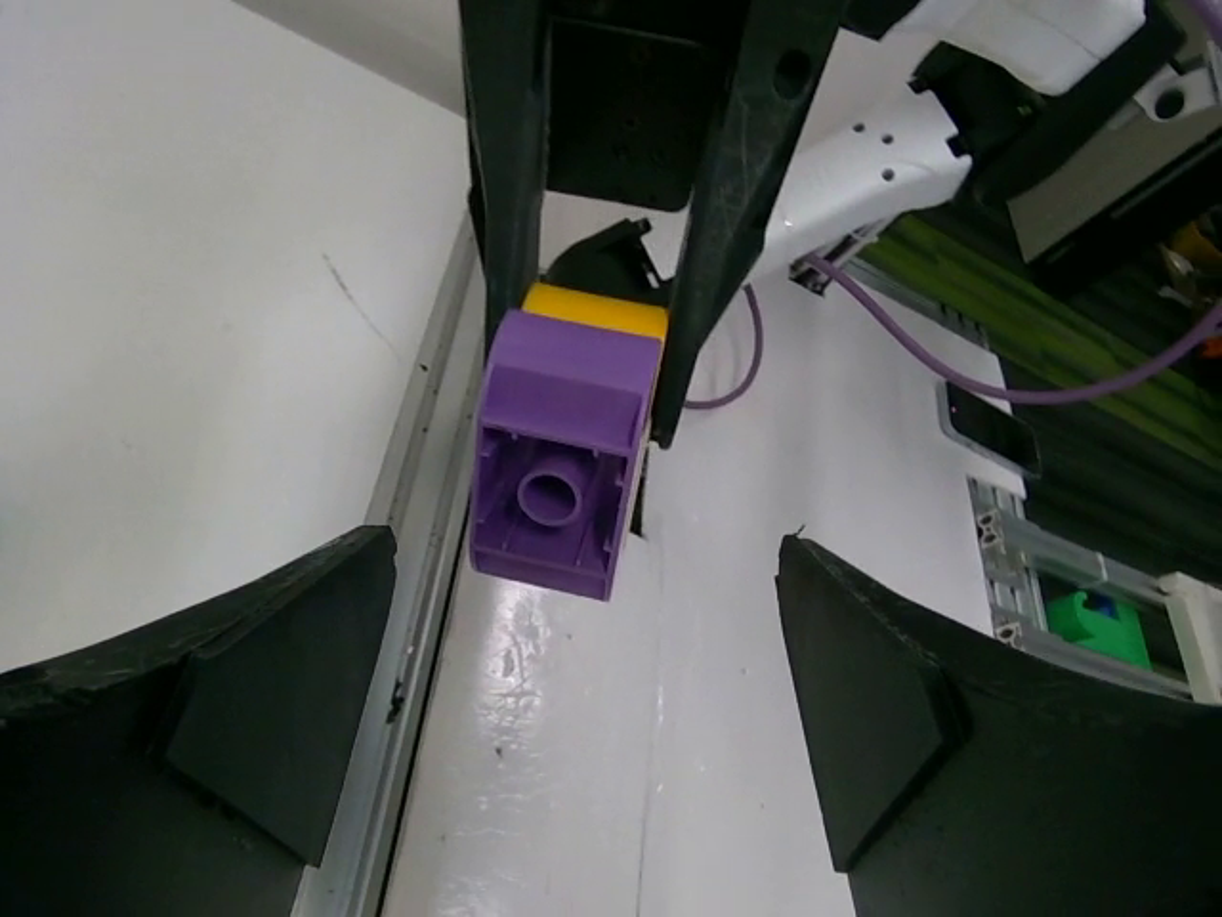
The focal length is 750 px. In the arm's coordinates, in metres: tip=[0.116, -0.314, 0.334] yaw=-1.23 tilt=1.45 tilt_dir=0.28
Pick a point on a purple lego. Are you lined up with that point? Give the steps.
Purple lego: at (554, 488)
Spot straight below the gripper: (555, 571)
Error right in the image: about -0.005 m
Error up in the image: about 0.015 m
Image right, in the arm's axes = (cos(yaw), sin(yaw)) = (cos(-1.23), sin(-1.23)) = (0.334, -0.942)
Image up, in the arm's axes = (-sin(yaw), cos(yaw)) = (0.942, 0.334)
Move = error right * image right + error up * image up = -0.005 * (0.334, -0.942) + 0.015 * (0.942, 0.334) = (0.012, 0.010) m
New position = tip + move = (0.116, -0.314) + (0.012, 0.010) = (0.128, -0.304) m
Distance to move = sqrt(0.012^2 + 0.010^2) = 0.016 m
Lined up (within 0.02 m)? 0.016 < 0.02, so yes
